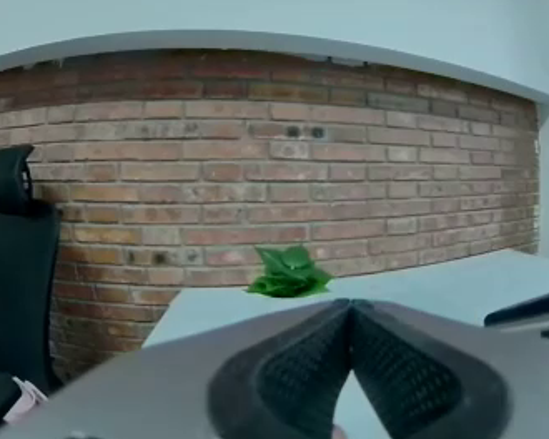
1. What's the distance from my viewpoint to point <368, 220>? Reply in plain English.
From the lens, point <368, 220> is about 72.3 centimeters away.
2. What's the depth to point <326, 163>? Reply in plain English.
As far as I can tell, point <326, 163> is 69.8 centimeters from the camera.
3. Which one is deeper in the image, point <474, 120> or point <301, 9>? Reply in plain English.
As for point <301, 9> and point <474, 120>, the farther away is point <474, 120>.
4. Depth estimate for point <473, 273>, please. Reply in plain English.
From where the picture was taken, point <473, 273> is about 60.8 centimeters away.
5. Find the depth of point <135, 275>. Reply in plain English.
The depth of point <135, 275> is 73.3 centimeters.
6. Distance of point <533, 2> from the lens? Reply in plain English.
Point <533, 2> sits 44.2 centimeters from the camera.
